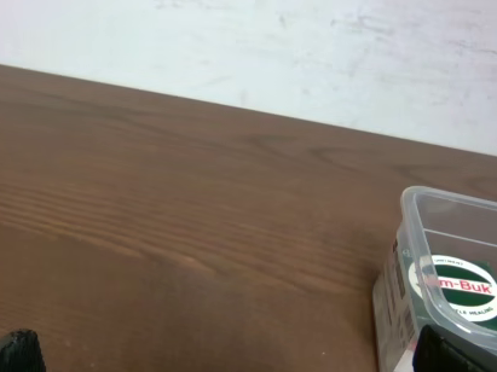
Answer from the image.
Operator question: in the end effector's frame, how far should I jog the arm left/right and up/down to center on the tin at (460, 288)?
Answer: Right by 16 centimeters; down by 8 centimeters.
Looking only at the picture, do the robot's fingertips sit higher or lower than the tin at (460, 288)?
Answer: Lower.
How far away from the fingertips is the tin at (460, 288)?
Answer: 22 centimeters.
